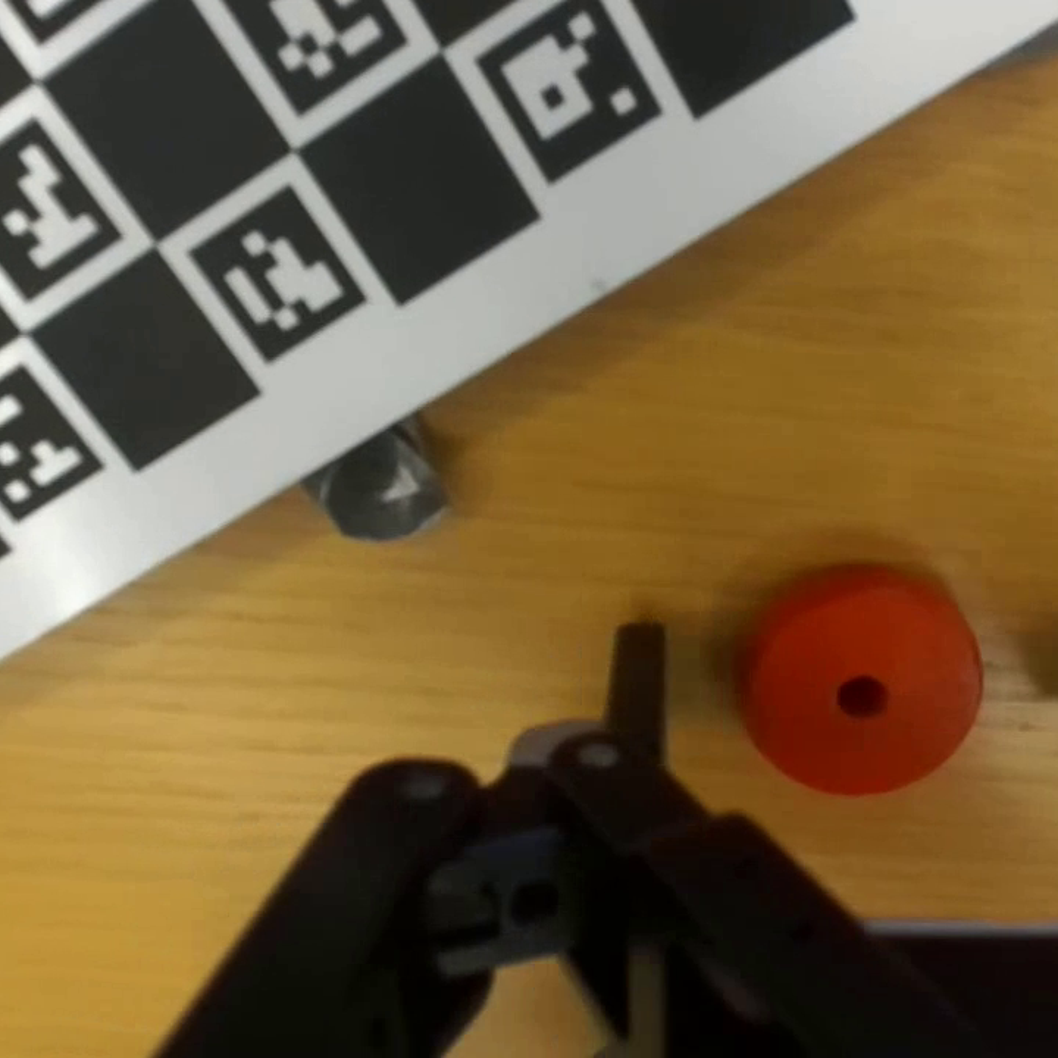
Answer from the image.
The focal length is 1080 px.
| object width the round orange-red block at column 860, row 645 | 3.6 cm |
